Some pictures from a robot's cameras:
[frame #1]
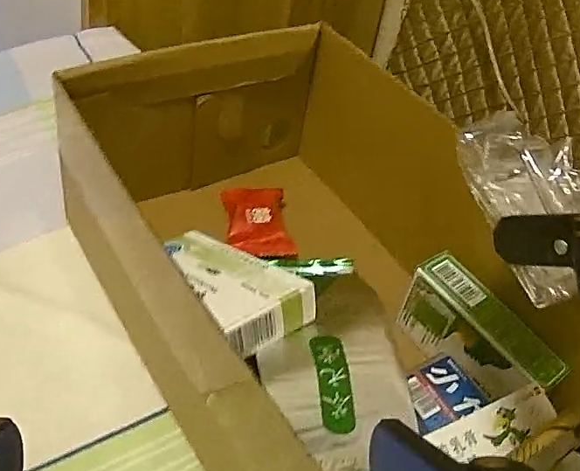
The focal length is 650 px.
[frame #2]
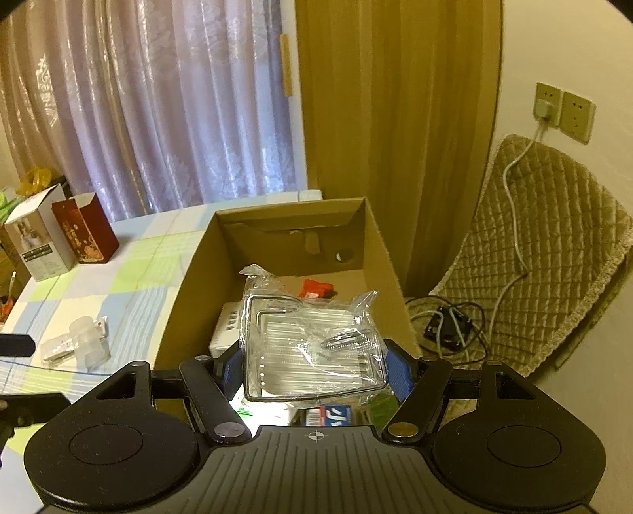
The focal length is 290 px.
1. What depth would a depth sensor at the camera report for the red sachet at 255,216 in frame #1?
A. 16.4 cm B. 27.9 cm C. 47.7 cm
C.
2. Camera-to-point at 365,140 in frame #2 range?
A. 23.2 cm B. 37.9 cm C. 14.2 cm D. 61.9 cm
D.
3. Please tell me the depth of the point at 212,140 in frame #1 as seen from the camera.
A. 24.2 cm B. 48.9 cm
B.
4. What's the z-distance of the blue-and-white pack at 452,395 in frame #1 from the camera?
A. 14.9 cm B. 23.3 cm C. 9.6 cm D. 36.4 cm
D.
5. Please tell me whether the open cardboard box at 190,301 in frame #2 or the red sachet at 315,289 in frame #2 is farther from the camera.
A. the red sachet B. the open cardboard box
A.
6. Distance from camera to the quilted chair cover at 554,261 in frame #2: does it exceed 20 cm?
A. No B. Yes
B.
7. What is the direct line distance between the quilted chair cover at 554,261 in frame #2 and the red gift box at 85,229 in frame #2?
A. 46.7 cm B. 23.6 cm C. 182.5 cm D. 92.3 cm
D.
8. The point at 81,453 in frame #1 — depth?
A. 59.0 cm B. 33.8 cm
B.
